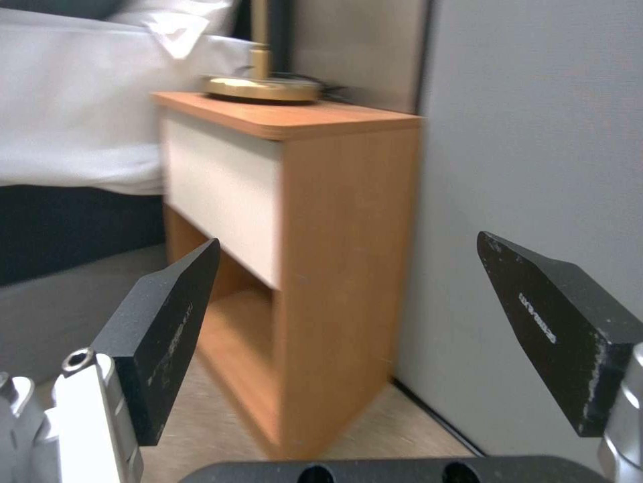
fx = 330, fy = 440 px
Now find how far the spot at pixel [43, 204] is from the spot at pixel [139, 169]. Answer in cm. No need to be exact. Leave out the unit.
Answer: 15
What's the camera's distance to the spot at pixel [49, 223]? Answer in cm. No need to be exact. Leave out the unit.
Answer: 54
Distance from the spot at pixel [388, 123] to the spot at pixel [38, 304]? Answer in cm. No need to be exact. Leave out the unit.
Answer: 63
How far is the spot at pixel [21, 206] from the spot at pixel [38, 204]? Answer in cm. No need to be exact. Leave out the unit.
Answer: 2
